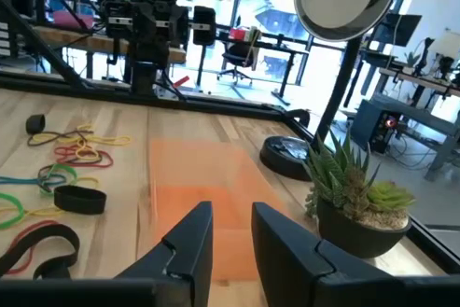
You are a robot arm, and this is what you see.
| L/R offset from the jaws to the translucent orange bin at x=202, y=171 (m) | left by 0.021 |
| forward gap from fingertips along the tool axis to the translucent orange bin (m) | 0.297 |
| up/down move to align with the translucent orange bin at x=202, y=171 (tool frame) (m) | down by 0.099 |
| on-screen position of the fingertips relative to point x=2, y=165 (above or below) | below |
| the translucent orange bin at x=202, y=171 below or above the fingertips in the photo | above |
